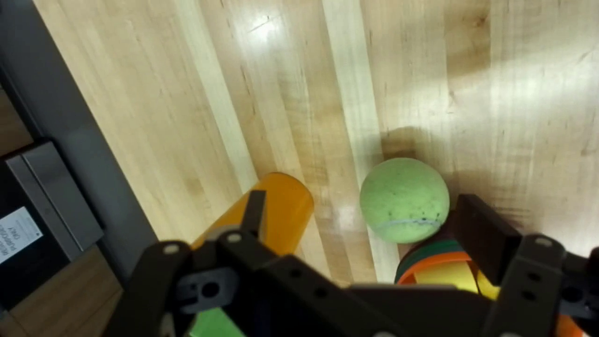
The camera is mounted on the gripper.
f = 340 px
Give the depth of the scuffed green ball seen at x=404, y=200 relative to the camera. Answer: Approximately 237 mm.
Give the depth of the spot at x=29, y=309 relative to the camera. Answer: Approximately 2154 mm.
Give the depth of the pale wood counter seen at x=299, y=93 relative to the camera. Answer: Approximately 286 mm.
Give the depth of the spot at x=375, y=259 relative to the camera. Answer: Approximately 345 mm.
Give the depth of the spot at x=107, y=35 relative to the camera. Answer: Approximately 333 mm.
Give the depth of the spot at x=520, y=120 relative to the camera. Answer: Approximately 232 mm.
